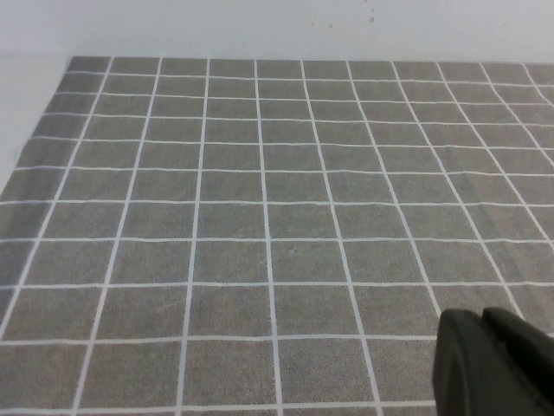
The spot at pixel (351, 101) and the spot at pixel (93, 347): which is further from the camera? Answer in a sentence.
In terms of distance to the camera, between the spot at pixel (351, 101) and the spot at pixel (93, 347) the larger belongs to the spot at pixel (351, 101).
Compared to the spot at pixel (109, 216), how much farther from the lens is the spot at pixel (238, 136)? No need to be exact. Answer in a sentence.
The depth gap between the spot at pixel (109, 216) and the farther spot at pixel (238, 136) is 0.09 meters.
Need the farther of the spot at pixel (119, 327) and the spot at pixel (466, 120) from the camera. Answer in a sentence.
Comparing the spot at pixel (466, 120) and the spot at pixel (119, 327), the more distant object is the spot at pixel (466, 120).
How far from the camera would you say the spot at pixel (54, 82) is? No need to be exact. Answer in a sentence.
Along the camera's viewing axis, the spot at pixel (54, 82) is 0.50 meters out.
